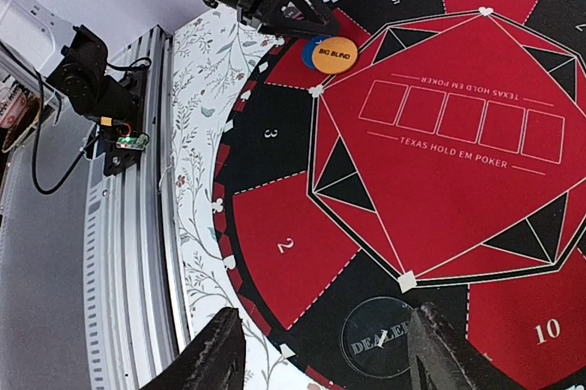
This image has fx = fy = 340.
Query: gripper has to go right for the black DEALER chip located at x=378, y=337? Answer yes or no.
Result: yes
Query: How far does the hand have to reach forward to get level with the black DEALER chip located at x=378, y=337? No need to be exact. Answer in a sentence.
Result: Moving straight along its axis, the tool tip reaches the level of the black DEALER chip located at x=378, y=337 after 7 cm.
